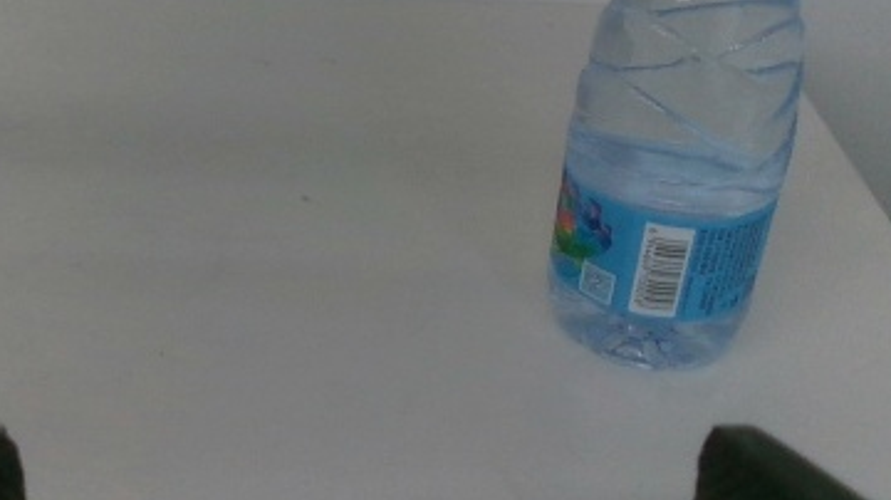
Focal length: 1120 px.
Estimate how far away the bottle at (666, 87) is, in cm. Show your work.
True span ≈ 6.1 cm
Edges: (582, 72), (796, 112)
Span in the image = √((796 − 582)² + (112 − 72)²) = 218 px
Depth = focal length × true span / span in the image = 1120 × 6.1 / 218 = 31.3 cm
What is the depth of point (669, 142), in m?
0.323
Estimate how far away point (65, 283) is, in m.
0.399
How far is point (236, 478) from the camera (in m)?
0.323
